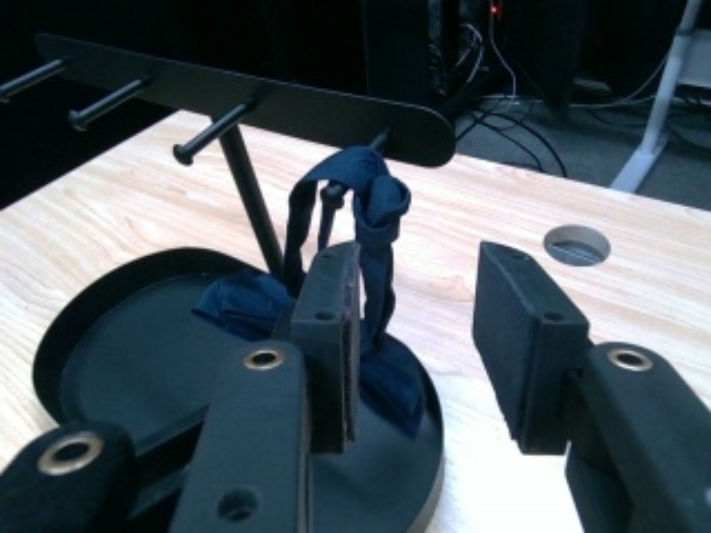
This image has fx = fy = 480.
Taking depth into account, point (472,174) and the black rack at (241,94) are 303 millimeters apart.
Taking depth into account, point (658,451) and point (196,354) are 332 millimeters apart.
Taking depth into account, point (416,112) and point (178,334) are 271 millimeters apart.
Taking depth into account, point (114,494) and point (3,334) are 430 millimeters apart.
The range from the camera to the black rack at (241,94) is 205 millimeters.
